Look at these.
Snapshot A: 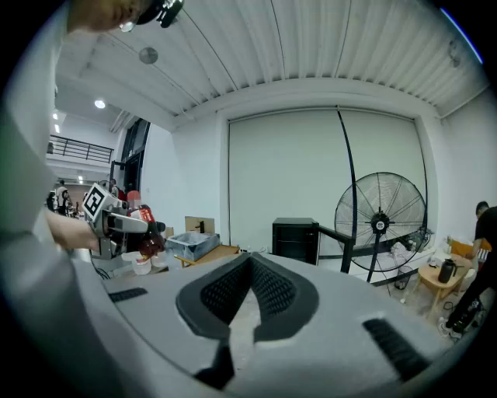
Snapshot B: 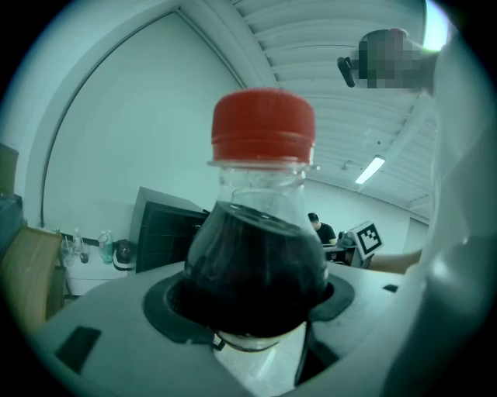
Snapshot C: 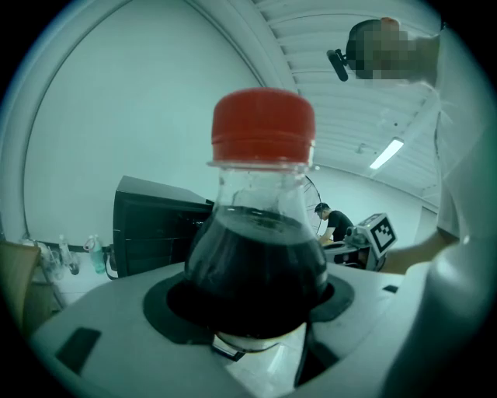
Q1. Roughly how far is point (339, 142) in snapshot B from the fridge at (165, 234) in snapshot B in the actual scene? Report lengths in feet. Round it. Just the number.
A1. 9

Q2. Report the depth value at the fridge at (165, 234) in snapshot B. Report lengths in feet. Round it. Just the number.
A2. 2

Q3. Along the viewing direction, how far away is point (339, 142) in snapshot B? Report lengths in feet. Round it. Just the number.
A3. 6

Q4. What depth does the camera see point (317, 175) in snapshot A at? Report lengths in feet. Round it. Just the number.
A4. 5

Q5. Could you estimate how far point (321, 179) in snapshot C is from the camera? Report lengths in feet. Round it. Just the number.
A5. 10

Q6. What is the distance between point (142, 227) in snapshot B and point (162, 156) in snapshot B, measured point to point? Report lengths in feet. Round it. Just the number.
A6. 2

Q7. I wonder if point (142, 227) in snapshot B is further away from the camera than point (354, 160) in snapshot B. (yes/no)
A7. no

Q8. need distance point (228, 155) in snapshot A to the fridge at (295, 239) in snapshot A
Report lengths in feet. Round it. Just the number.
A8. 5

